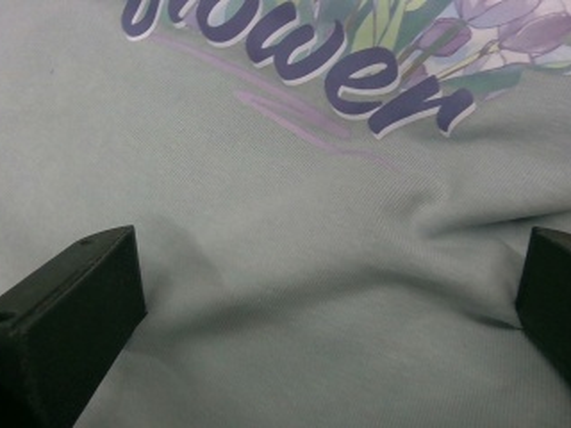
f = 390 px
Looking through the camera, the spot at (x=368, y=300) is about 11.2 cm away.
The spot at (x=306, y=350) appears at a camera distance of 11.4 cm.
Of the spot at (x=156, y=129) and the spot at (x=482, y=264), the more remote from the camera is the spot at (x=156, y=129).
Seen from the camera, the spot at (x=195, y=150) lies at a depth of 15.7 cm.
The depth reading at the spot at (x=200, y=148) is 15.7 cm.
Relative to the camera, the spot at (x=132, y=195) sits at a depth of 15.7 cm.
